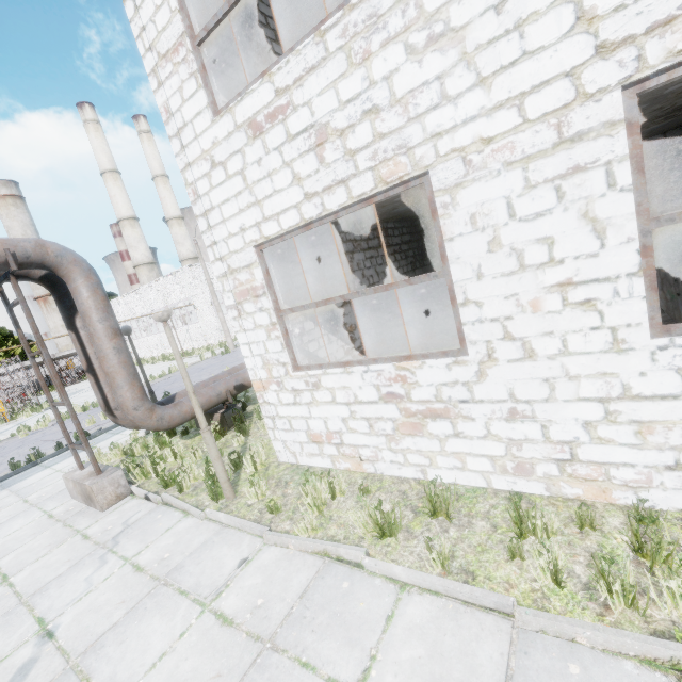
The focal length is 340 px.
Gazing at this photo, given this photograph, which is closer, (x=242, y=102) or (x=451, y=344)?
(x=242, y=102)

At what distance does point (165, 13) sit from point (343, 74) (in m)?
3.25

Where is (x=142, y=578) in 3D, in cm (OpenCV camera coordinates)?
(-265, 316, 454)

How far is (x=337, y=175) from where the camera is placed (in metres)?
4.22

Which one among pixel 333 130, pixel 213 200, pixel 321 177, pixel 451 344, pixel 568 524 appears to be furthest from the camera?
pixel 451 344

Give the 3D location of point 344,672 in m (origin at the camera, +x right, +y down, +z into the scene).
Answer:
(0.03, 2.72, 2.79)

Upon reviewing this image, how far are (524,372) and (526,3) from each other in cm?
332

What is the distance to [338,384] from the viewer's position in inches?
206

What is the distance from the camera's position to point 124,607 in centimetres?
412

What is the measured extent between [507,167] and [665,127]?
864 cm

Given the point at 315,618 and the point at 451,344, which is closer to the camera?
the point at 315,618

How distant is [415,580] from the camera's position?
332 cm

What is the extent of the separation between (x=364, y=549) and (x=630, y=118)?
4736 millimetres

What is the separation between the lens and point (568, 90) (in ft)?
9.43

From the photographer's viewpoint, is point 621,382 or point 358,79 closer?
point 621,382

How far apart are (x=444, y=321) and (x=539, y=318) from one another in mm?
8786

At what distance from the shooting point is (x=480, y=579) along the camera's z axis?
3246mm

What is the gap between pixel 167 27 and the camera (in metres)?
4.95

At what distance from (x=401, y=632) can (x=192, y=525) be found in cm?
376

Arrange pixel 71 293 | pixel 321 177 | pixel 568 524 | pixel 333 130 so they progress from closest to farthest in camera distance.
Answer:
pixel 568 524
pixel 333 130
pixel 321 177
pixel 71 293

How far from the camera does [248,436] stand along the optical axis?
8.38m

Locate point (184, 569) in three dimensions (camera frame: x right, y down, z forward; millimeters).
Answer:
(-2014, 2948, 4398)

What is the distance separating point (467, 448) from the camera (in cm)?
438
